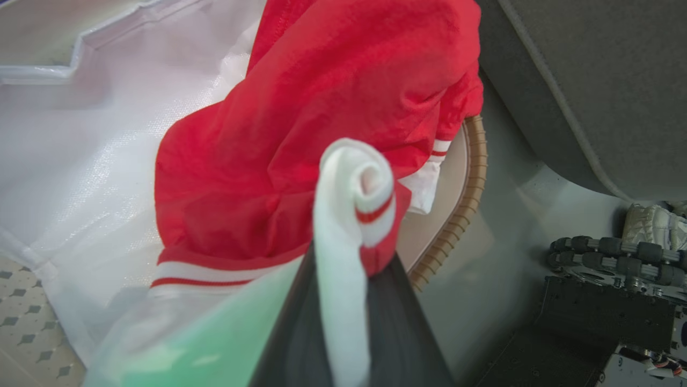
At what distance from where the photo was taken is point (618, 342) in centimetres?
25.1

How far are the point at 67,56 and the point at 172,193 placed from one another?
0.090 m

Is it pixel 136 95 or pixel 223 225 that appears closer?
pixel 223 225

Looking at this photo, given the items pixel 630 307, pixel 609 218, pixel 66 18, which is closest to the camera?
pixel 66 18

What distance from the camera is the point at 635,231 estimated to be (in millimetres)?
446

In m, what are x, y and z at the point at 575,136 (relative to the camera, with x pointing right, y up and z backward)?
(0.252, 0.052, -0.276)

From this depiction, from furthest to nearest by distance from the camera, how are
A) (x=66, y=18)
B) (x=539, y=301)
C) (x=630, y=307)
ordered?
1. (x=539, y=301)
2. (x=630, y=307)
3. (x=66, y=18)

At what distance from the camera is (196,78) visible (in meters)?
0.194

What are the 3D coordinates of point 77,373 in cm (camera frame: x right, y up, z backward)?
(-14.5, -10.2, -13.0)

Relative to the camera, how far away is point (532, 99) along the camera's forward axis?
0.292 m

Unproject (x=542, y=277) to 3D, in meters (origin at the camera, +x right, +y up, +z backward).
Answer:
(0.307, -0.142, -0.394)

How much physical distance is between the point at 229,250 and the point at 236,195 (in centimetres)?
3.4

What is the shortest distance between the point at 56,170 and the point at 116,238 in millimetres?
56

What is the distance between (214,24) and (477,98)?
0.612 ft

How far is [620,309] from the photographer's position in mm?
264

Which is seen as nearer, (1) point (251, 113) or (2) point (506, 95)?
(1) point (251, 113)

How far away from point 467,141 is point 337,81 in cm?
10.1

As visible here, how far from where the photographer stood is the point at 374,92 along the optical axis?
5.64 inches

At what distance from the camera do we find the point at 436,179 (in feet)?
0.592

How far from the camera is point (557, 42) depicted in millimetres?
235

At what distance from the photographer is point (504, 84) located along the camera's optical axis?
0.313 m

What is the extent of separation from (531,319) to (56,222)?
53.7 centimetres

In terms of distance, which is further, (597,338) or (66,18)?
(597,338)
